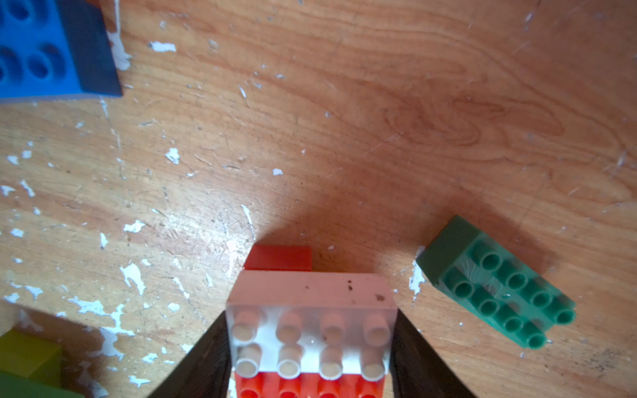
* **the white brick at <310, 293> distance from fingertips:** 19 millimetres
